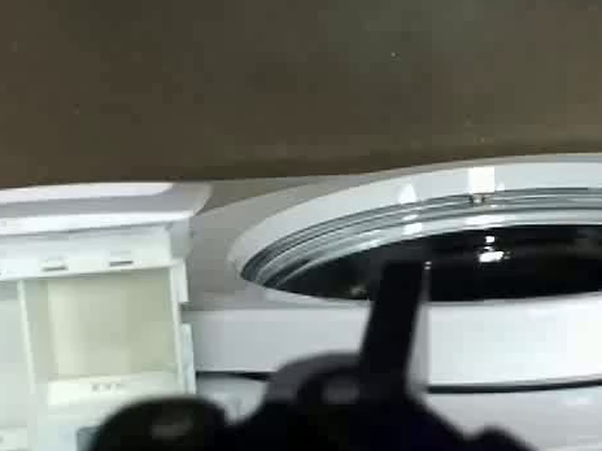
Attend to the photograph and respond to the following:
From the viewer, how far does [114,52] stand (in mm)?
1170

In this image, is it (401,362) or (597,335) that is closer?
(401,362)

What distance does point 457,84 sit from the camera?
3.831 ft

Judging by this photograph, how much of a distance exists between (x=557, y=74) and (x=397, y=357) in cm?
109.7

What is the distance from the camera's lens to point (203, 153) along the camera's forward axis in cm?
120.1

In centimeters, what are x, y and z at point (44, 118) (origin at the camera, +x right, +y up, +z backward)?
(-28.9, 12.6, -118.9)

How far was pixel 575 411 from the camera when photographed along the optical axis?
46.4 cm

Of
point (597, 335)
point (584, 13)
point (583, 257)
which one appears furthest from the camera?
point (584, 13)

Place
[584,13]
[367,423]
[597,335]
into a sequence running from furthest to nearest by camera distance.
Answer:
[584,13] → [597,335] → [367,423]

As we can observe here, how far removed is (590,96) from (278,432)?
1125 millimetres

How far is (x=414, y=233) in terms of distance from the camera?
89.4cm

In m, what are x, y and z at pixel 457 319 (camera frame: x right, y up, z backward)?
(0.081, -0.049, -0.490)

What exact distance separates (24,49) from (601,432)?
0.91 meters

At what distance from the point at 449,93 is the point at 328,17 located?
0.17 meters

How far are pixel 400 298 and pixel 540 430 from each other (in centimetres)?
33.7

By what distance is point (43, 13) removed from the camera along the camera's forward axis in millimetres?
1159

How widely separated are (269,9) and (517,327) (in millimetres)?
754

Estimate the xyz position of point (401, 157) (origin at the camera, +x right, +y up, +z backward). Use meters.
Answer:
(0.126, 0.085, -1.193)

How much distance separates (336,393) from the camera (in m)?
0.12

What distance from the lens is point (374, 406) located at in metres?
0.12

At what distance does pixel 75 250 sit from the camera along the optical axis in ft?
1.40

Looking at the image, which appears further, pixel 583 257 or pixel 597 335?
pixel 583 257
